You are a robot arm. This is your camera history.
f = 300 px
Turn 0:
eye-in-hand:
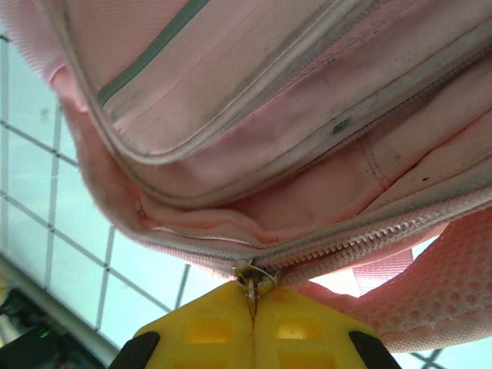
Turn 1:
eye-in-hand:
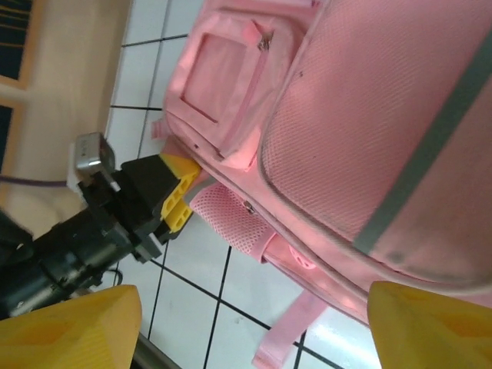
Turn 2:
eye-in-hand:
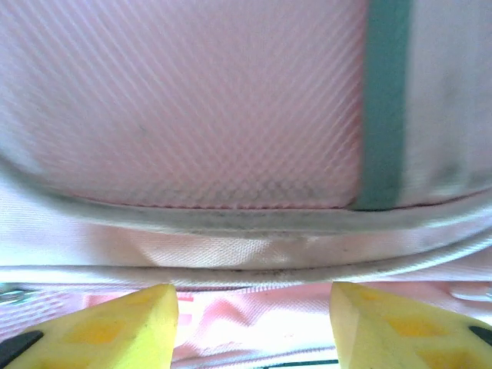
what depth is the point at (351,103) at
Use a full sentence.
Seen from the camera, the point at (351,103) lies at a depth of 7.8 cm.

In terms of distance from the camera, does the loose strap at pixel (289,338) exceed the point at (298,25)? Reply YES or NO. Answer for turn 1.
YES.

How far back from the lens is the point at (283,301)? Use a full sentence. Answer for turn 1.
From the lens, the point at (283,301) is about 28.0 cm away.

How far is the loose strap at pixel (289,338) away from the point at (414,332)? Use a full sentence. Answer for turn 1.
As the crow flies, the loose strap at pixel (289,338) to the point at (414,332) is 22.8 cm.

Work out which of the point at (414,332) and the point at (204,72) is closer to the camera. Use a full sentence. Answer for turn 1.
Comparing the point at (414,332) with the point at (204,72), the nearer to the camera is the point at (414,332).

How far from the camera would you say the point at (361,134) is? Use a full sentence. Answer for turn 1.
The depth at the point at (361,134) is 14.6 cm.

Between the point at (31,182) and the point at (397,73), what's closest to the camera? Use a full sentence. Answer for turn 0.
Between the point at (31,182) and the point at (397,73), the lens is nearest to the point at (397,73).

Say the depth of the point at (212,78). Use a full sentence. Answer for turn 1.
The range from the camera to the point at (212,78) is 27.5 cm.

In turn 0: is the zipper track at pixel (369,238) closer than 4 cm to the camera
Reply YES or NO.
NO.

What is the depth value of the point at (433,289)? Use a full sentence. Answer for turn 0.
The camera sees the point at (433,289) at a depth of 7.8 cm.

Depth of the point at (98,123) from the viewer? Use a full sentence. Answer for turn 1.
The point at (98,123) has a depth from the camera of 52.3 cm.

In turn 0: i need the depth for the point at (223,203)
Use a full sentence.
The range from the camera to the point at (223,203) is 12.9 cm.

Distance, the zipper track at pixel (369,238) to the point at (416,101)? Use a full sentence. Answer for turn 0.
A straight line from the zipper track at pixel (369,238) to the point at (416,101) would be 4.7 cm long.

